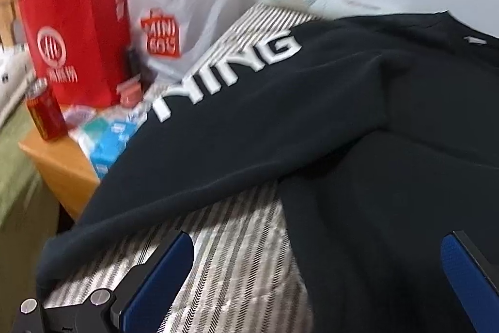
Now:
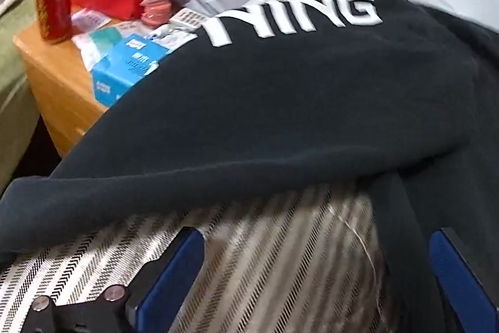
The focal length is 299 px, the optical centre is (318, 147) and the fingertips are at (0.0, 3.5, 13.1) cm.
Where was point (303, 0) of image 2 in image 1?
[228, 57]
